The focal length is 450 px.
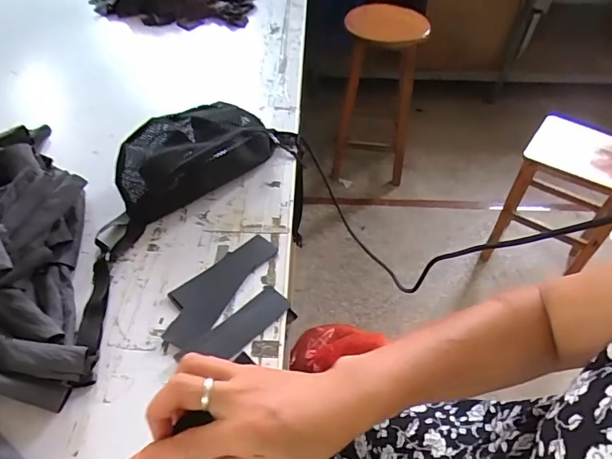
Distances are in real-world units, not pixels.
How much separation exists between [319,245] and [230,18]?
84.2 cm

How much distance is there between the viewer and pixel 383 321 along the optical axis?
1.46 meters

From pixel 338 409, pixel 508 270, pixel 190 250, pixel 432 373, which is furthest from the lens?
pixel 508 270

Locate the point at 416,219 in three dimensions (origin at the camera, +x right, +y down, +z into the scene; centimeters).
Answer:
(44.5, -4.1, 179.6)

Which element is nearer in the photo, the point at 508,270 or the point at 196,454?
the point at 196,454

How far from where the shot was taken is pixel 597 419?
0.846ft

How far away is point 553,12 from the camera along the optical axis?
7.397 feet

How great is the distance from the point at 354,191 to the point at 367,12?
0.70 meters

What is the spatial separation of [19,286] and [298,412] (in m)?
0.42

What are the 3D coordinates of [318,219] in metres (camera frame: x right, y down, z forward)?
(0.047, -0.036, 1.704)

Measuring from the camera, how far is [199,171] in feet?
2.23

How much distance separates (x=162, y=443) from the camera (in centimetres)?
28.7

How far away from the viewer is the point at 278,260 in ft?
2.05

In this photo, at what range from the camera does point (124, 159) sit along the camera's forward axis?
653mm

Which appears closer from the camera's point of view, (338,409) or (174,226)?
(338,409)

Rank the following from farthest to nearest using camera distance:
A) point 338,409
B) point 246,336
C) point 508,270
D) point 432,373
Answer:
point 508,270 > point 246,336 > point 432,373 > point 338,409

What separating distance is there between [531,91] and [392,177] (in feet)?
2.89

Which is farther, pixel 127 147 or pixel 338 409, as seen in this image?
pixel 127 147

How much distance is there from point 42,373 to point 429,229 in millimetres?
1522

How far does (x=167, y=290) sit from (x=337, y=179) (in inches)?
54.34

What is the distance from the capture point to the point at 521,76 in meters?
2.10

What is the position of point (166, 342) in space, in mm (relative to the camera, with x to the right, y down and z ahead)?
(-165, 134, 528)

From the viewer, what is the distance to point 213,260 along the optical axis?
2.044ft
